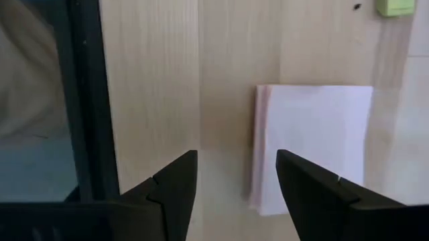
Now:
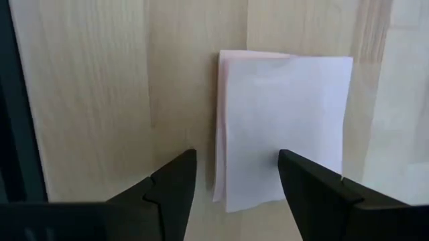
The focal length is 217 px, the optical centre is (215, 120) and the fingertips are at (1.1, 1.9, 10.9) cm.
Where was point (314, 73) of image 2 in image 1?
[338, 99]
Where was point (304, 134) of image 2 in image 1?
[329, 148]
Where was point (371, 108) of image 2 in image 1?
[392, 126]
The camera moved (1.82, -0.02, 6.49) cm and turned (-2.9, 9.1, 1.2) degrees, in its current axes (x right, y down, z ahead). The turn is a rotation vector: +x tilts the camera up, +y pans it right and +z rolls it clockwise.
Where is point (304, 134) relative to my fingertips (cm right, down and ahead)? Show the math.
In image 1: (329, 148)
Lens distortion: small, but the point shifts too little to triangulate reliably
Depth ≈ 11.2 cm
Right of the camera = (x − centre x) × depth / focal length = (304 − 215) × 11.2 / 217 = 4.6 cm
Down from the camera = (y − centre y) × depth / focal length = (134 − 120) × 11.2 / 217 = 0.7 cm
Offset = (right, down, depth) − fingertips = (4.6, 0.7, 11.2) − (1.1, 1.9, 10.9) = (3.5, -1.2, 0.3) cm
If I closed now, would that point be between the fingertips? maybe
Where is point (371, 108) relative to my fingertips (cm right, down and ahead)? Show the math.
In image 1: (392, 126)
Lens distortion: small
Corrected for the turn = (392, 126) rotated by (2.9, -9.1, -1.2) degrees = (341, 112)
Shift in x = 341 − 371 = -30 px
Pixels from centre = 341 − 215 = 126 px
Depth = (focal length × move right − pixels from centre × move ahead) / shift = (217 × 1.82 − 126 × 6.49) / (-30) = (394.94 − 817.74) / (-30) = -422.8 / (-30) = 14.1 cm
Right of the camera ≈ 10.3 cm
Down from the camera ≈ -0.8 cm
Offset = (right, down, depth) − fingertips = (10.3, -0.8, 14.1) − (1.1, 1.9, 10.9) = (9.2, -2.7, 3.2) cm
If I closed now, would that point be between the fingertips? no
